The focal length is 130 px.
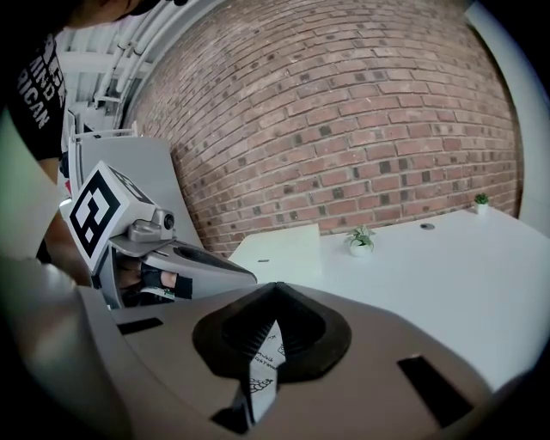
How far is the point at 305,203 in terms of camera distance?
0.518 metres

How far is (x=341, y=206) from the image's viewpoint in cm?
47.2

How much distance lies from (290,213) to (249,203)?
0.674 feet

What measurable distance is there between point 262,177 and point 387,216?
1.767ft

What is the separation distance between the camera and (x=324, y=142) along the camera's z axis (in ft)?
1.359

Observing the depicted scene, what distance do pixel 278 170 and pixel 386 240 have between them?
47.5 centimetres

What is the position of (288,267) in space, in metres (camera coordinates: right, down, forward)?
(0.033, 0.135, 0.343)

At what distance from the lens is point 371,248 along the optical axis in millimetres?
300

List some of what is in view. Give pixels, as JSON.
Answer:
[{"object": "pouch", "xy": [259, 365]}]

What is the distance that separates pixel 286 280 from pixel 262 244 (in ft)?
0.542

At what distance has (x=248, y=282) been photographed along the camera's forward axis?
115 mm

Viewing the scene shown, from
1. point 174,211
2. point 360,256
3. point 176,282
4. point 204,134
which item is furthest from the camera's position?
point 174,211

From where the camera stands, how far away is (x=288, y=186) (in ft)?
1.704

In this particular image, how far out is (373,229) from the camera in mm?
444

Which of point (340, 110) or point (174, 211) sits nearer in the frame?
point (340, 110)

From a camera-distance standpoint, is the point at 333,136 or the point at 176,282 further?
the point at 333,136

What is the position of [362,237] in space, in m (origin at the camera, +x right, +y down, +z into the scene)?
(0.233, 0.050, 0.311)

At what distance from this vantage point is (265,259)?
0.379 meters
